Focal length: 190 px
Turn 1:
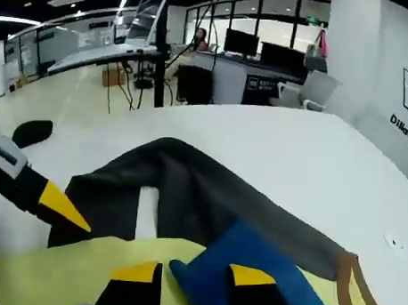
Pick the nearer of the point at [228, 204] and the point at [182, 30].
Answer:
The point at [228, 204]
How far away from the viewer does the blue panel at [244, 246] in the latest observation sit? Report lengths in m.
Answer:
0.144 metres
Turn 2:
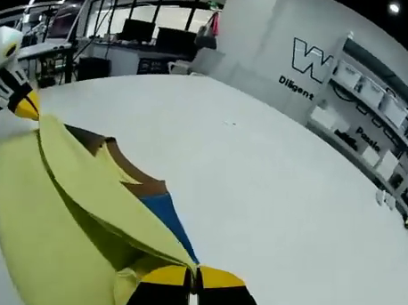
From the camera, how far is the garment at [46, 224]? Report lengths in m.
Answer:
0.120 metres
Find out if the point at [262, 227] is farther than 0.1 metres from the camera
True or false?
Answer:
True
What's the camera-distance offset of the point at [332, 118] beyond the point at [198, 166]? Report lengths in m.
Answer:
1.391 metres
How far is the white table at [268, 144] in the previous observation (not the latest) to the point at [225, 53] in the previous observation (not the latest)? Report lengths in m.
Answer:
2.624 metres
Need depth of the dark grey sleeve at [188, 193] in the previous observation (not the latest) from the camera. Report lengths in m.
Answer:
0.185 metres
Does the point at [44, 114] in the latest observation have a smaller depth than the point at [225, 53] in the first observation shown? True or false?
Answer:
True
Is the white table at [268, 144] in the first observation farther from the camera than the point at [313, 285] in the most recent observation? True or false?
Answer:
True
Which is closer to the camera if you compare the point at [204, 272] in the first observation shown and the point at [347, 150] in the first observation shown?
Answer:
The point at [204, 272] in the first observation shown
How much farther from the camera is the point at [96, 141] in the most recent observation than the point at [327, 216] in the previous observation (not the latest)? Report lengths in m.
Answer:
0.060 metres
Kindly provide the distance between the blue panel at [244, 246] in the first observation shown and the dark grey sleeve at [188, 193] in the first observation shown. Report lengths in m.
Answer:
0.076 metres
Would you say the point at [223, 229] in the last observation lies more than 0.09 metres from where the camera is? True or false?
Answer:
True
